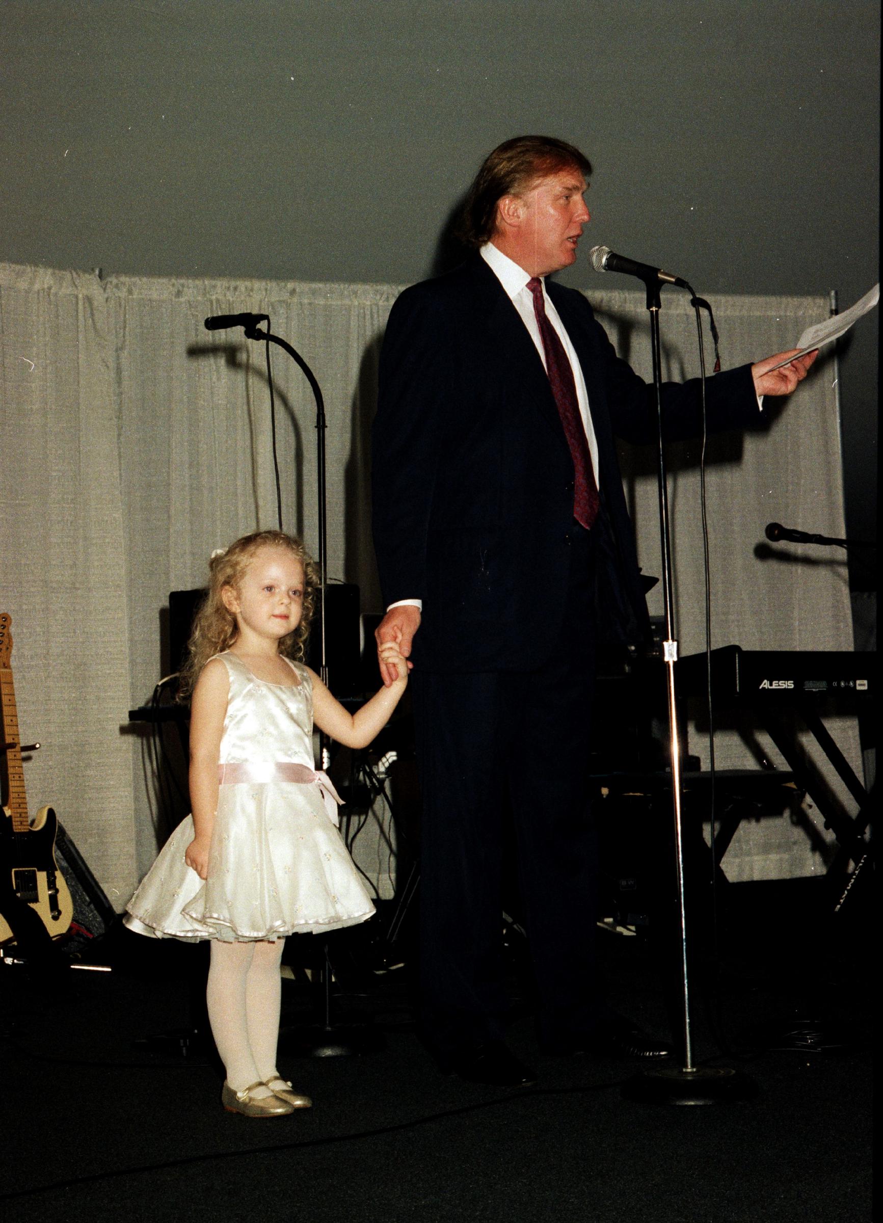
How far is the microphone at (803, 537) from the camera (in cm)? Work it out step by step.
Edge pixels: (764, 534), (847, 540)
Real span across the view: about 23.3 cm
Apparent span = sqrt((847 - 764)^2 + (540 - 534)^2) = 83 px
Focal length: about 1230 px
Depth = focal length * real span / apparent span = 1230 * 23.3 / 83 = 345.3 cm
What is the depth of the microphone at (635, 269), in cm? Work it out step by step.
Edge pixels: (588, 256), (687, 282)
Real span across the view: about 17.0 cm
Apparent span = sqrt((687 - 588)^2 + (282 - 256)^2) = 102 px
Depth = focal length * real span / apparent span = 1230 * 17.0 / 102 = 205.0 cm
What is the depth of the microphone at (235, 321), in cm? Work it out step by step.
Edge pixels: (204, 323), (268, 319)
Real span across the view: about 15.8 cm
Apparent span = sqrt((268 - 204)^2 + (323 - 319)^2) = 64 px
Depth = focal length * real span / apparent span = 1230 * 15.8 / 64 = 303.7 cm
